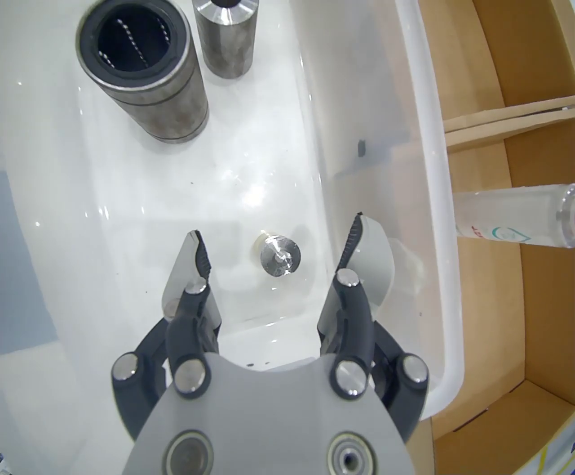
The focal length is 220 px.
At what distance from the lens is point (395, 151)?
101 mm

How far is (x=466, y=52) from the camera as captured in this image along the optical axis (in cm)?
19.4

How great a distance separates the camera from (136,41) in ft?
0.360

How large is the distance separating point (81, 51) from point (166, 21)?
0.040m

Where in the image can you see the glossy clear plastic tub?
(431,181)

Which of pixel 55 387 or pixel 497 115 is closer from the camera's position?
pixel 497 115

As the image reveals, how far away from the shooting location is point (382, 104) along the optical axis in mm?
102

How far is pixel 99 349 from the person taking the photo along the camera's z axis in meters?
0.157

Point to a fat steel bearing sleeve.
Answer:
(141, 68)

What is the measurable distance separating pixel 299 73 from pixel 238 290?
0.602ft

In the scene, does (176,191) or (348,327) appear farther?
(176,191)

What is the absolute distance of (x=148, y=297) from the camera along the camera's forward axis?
16.2 centimetres

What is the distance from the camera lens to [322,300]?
0.616 feet

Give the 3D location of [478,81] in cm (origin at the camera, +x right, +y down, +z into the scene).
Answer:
(20.6, -14.8, 19.8)

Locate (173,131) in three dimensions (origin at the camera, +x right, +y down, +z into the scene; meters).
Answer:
(-0.068, -0.062, 0.139)

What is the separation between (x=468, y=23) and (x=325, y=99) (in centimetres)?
20.6

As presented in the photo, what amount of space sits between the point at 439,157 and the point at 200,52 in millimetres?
179

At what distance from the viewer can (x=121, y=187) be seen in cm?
15.5

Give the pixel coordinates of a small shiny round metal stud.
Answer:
(279, 258)

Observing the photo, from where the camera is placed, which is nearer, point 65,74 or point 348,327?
point 348,327
